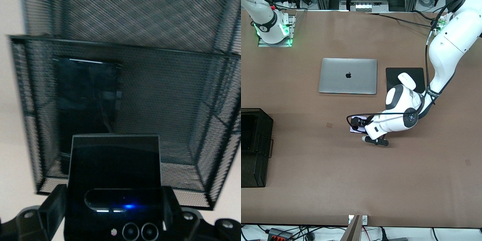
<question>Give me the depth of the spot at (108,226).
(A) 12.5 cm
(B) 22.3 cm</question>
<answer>(A)</answer>
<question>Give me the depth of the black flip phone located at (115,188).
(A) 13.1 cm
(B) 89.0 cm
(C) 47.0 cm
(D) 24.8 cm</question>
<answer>(A)</answer>
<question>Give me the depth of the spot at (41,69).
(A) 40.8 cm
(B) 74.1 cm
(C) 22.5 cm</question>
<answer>(C)</answer>
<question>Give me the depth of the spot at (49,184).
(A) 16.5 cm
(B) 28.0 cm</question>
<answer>(B)</answer>
